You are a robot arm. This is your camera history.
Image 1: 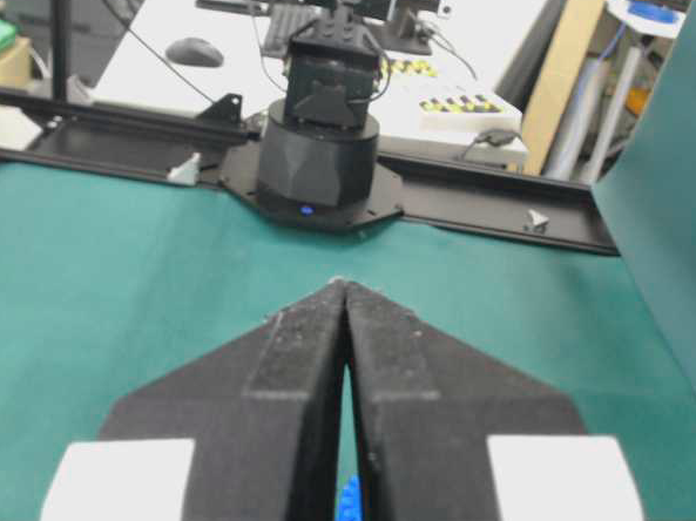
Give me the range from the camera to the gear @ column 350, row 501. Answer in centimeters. 43.8
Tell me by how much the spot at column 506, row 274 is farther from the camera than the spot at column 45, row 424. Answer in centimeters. 27.5
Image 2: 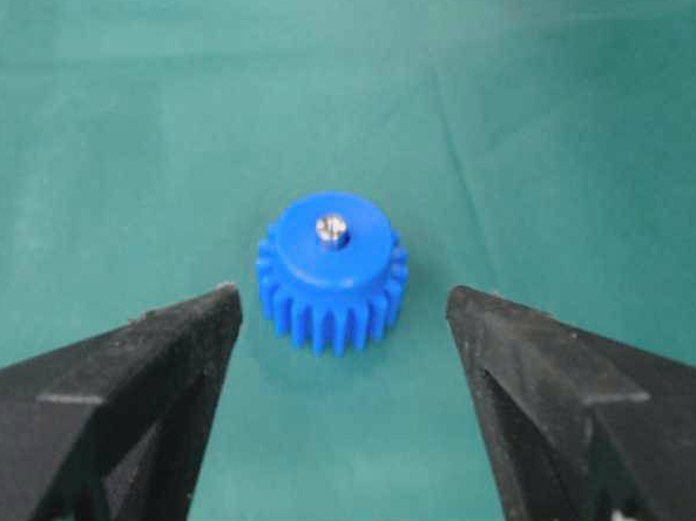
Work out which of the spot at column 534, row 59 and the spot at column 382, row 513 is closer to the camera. spot at column 382, row 513
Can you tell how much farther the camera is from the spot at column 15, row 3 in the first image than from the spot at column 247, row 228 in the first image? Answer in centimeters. 187.0
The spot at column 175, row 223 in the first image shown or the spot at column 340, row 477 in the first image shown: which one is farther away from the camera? spot at column 175, row 223 in the first image shown
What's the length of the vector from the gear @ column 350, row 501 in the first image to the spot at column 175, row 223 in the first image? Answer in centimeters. 37.0
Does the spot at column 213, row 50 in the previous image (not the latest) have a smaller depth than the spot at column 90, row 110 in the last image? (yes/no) No.
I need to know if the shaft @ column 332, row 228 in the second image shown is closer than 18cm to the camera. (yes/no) No.
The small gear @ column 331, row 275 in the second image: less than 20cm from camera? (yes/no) No.
